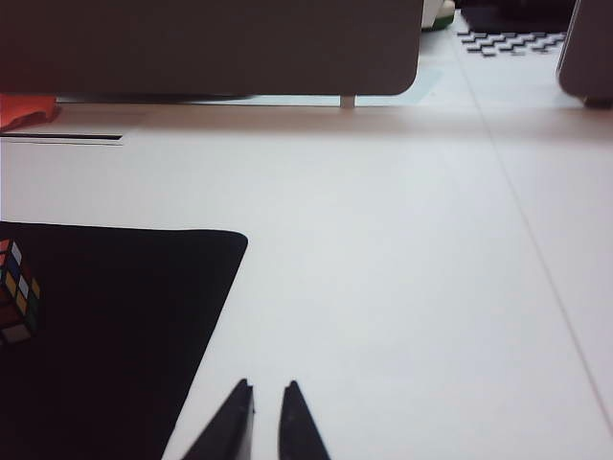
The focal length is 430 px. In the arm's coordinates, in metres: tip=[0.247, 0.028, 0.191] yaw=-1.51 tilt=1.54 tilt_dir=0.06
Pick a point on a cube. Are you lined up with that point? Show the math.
Cube: at (16, 291)
Spot straight below the gripper: below the picture
Error right in the picture ≈ -0.215 m
Error up in the picture ≈ 0.177 m
Picture right, in the arm's axes = (cos(yaw), sin(yaw)) = (cos(-1.51), sin(-1.51)) = (0.061, -0.998)
Picture up, in the arm's axes = (-sin(yaw), cos(yaw)) = (0.998, 0.061)
Move = error right * picture right + error up * picture up = -0.215 * (0.061, -0.998) + 0.177 * (0.998, 0.061) = (0.164, 0.225) m
Target = tip + move = (0.247, 0.028) + (0.164, 0.225) = (0.411, 0.253) m
Distance to move = sqrt(0.164^2 + 0.225^2) = 0.278 m
Lined up (within 0.02 m)? 0.278 >= 0.02, so no
